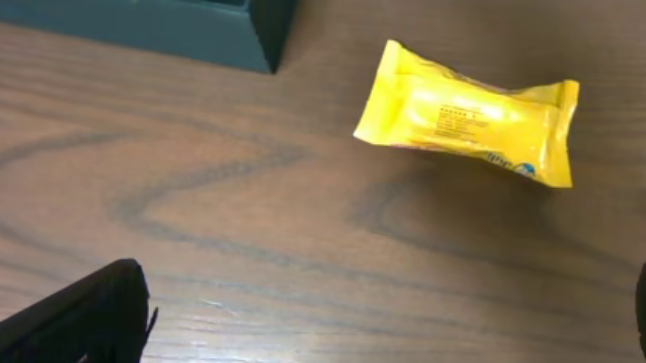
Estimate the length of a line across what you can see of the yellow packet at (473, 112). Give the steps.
True size ≈ 11.9 cm
Edge pixels: (373, 88), (566, 135)
Size in pixels = √((566 - 373)² + (135 - 88)²) = 199 px
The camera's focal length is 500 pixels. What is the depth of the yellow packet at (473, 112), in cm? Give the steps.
Depth = focal length × true size / size in pixels = 500 × 11.9 / 199 = 29.9 cm
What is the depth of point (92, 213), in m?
0.290
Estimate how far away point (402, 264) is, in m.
0.290
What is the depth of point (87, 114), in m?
0.309
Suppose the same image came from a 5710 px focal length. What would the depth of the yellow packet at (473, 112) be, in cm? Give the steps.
Depth = focal length × true size / size in pixels = 5710 × 11.9 / 199 = 341.5 cm
